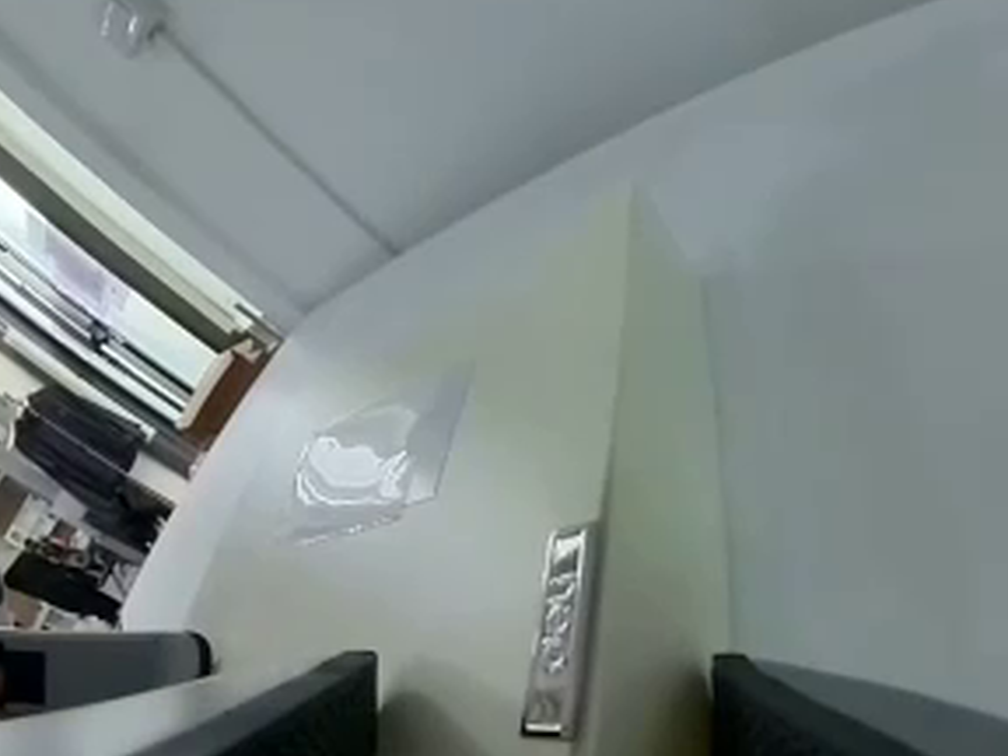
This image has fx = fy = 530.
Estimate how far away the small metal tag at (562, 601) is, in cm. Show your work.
Actual size ≈ 3.8 cm
Endpoints: (548, 735), (571, 526)
Size in the image = √((571 - 548)² + (735 - 526)²) = 210 px
Distance from the camera = focal length × actual size / size in the image = 530 × 3.8 / 210 = 9.6 cm
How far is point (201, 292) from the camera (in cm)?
170.5
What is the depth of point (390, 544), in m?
0.123
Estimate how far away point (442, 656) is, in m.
0.100
